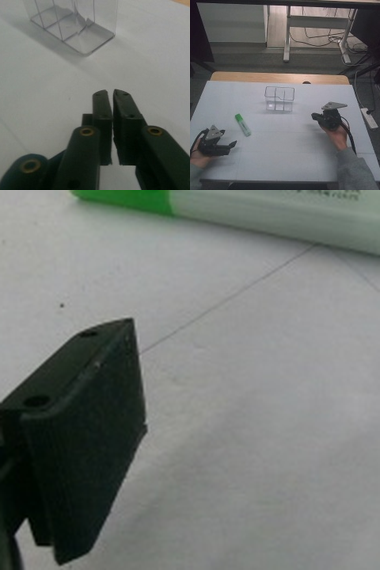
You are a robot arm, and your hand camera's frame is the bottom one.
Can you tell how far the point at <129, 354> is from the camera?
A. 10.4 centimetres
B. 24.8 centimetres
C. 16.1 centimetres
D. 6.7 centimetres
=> A
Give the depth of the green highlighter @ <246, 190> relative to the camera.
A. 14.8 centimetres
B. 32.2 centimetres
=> A
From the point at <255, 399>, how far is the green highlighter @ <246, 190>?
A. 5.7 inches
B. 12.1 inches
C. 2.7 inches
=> C
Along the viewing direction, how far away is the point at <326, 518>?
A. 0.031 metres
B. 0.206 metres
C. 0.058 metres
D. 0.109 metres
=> D
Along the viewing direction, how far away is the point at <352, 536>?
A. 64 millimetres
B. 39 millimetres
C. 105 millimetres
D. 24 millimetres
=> C
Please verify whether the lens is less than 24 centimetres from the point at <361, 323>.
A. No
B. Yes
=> B
